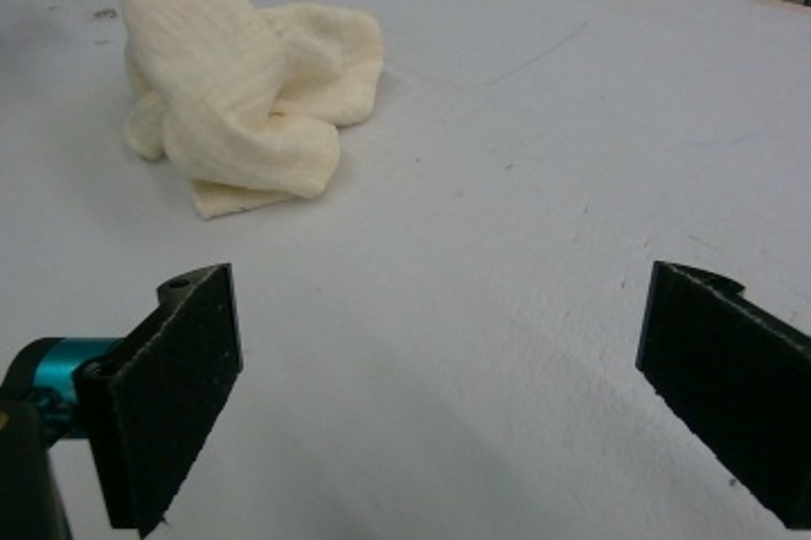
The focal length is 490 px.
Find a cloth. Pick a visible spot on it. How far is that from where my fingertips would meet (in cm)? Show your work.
Where the fingertips would meet: at (425, 298), depth: about 11.2 cm
Cloth: at (253, 77), depth: about 20.6 cm
Forward = object depth - fingertip depth = 20.6 - 11.2 = 9.4 cm
Right of the fingertips: about -6.5 cm
Down from the fingertips: about -8.8 cm
Straight-line distance = sqrt(forward^2 + right^2 + down^2) = sqrt(9.4^2 + (-6.5)^2 + (-8.8)^2) = 14.4 cm
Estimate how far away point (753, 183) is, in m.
0.221
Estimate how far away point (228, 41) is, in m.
0.203
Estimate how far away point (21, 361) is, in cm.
7.1
